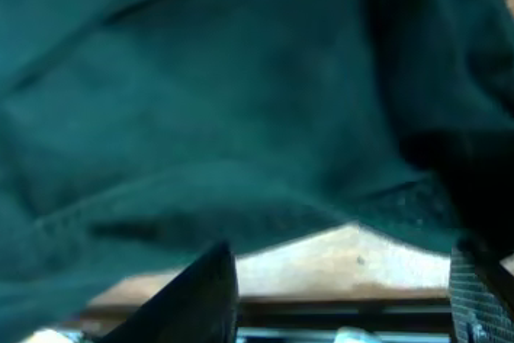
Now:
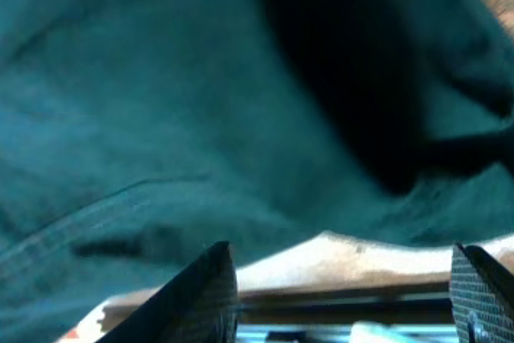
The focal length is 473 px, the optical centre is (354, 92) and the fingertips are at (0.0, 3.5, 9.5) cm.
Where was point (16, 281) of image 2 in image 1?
[29, 256]
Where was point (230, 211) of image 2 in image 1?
[252, 199]
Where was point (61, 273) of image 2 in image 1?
[74, 252]
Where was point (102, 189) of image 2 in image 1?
[131, 171]
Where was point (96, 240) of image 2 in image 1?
[113, 221]
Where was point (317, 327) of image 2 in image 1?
[298, 334]
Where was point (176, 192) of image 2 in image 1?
[205, 178]
